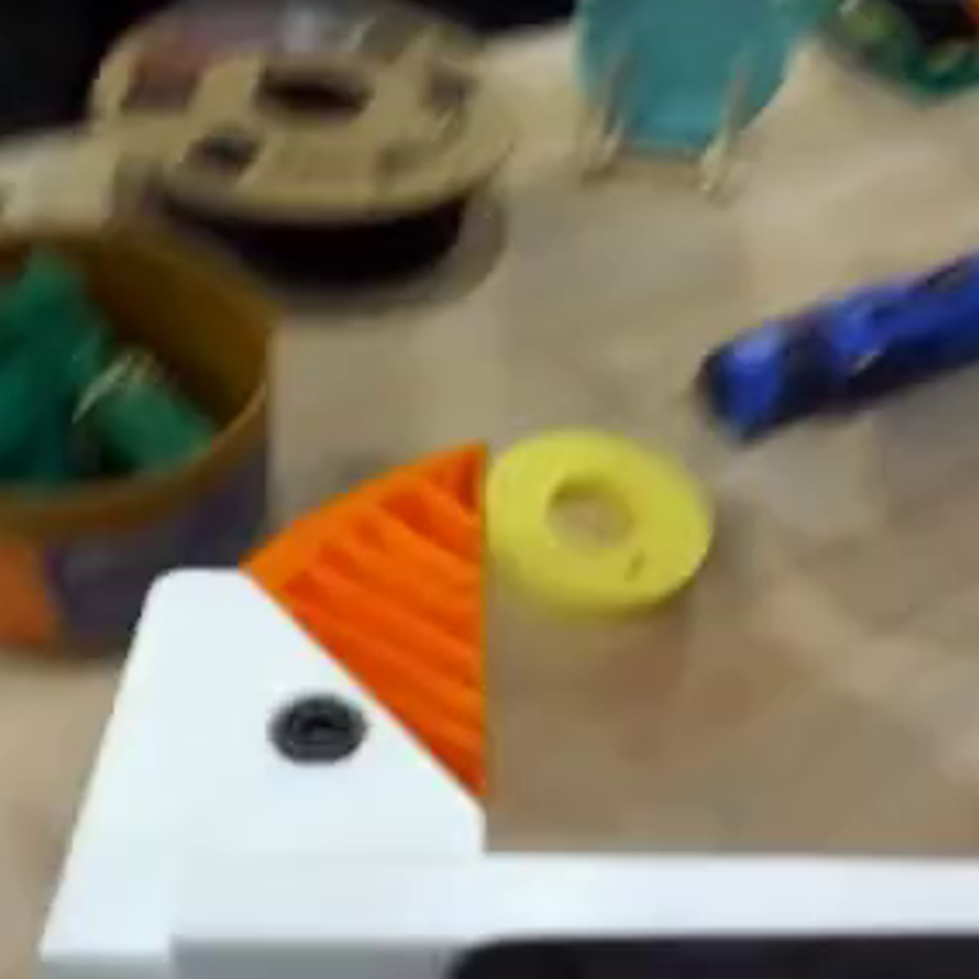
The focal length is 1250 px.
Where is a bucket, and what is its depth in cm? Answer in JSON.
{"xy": [29, 563], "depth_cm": 37.3}
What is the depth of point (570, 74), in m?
0.78
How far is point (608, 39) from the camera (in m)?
0.69
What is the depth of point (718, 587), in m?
0.48
